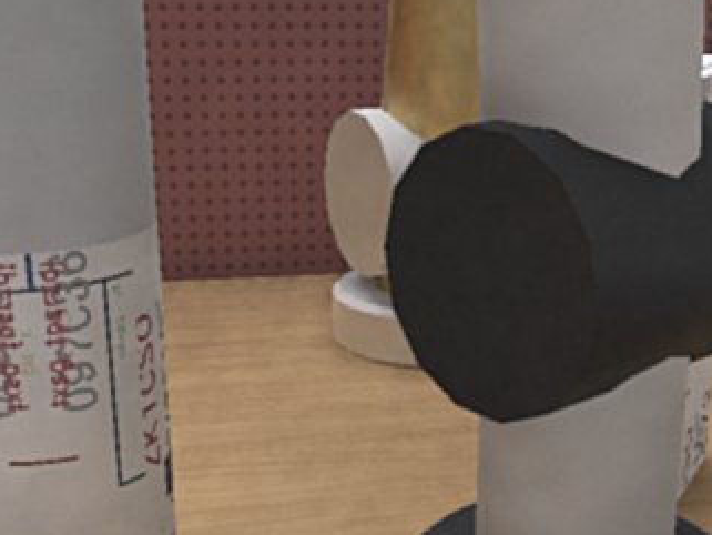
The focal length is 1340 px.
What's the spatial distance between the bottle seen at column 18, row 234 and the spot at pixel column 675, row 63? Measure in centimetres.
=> ~20.5 centimetres.
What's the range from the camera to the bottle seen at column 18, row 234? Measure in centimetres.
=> ~42.3 centimetres.
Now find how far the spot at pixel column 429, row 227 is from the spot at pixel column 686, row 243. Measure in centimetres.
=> ~8.2 centimetres.
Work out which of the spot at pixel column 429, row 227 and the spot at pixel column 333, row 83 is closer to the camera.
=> The spot at pixel column 429, row 227.
